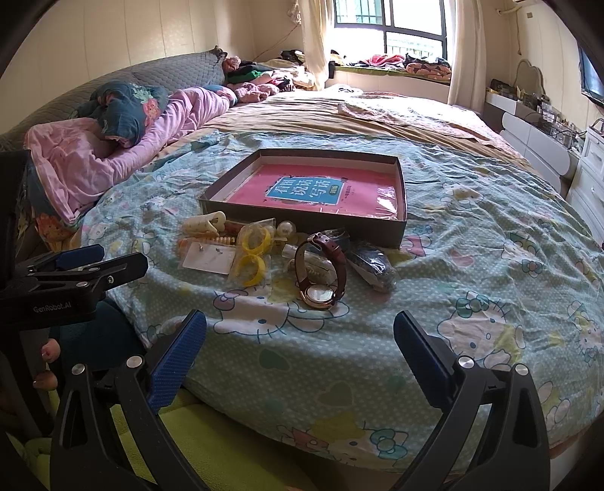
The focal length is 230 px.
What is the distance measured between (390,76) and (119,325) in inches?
121.90

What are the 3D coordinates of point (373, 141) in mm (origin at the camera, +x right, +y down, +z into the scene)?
(203, -293, 565)

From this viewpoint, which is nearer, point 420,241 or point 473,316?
point 473,316

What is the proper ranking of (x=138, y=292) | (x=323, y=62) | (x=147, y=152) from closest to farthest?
1. (x=138, y=292)
2. (x=147, y=152)
3. (x=323, y=62)

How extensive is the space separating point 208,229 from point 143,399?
25.5 centimetres

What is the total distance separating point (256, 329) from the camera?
0.656ft

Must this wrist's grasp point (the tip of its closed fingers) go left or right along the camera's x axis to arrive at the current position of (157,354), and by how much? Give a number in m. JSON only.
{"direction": "left", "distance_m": 0.056}

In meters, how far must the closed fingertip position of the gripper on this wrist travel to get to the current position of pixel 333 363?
0.077

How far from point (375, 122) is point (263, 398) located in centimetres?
85.9

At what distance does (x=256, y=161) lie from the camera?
476mm

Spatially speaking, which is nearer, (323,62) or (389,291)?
(389,291)

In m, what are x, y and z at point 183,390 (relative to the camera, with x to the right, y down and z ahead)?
(-0.136, 0.165, 0.209)

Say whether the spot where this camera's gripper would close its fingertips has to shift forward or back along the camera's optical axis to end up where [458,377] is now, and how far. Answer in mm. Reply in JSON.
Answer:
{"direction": "back", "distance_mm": 74}

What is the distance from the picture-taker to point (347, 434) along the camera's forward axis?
147 millimetres

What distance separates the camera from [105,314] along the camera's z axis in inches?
8.76

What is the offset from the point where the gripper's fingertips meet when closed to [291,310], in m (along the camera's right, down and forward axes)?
(-0.009, 0.020, 0.080)

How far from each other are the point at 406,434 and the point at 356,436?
0.043 metres

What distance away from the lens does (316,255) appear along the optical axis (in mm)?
247

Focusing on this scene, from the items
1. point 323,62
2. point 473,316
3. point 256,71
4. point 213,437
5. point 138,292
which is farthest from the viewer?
point 323,62

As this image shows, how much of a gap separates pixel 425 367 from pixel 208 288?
0.745ft

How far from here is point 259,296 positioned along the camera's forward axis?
9.31 inches

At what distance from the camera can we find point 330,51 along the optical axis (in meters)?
1.953

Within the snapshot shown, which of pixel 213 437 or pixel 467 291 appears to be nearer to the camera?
pixel 213 437

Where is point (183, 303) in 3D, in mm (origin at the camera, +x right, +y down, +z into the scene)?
(-131, 61, 233)

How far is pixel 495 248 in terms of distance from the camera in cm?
24.7

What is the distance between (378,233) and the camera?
0.876ft

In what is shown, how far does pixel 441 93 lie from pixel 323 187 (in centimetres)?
276.9
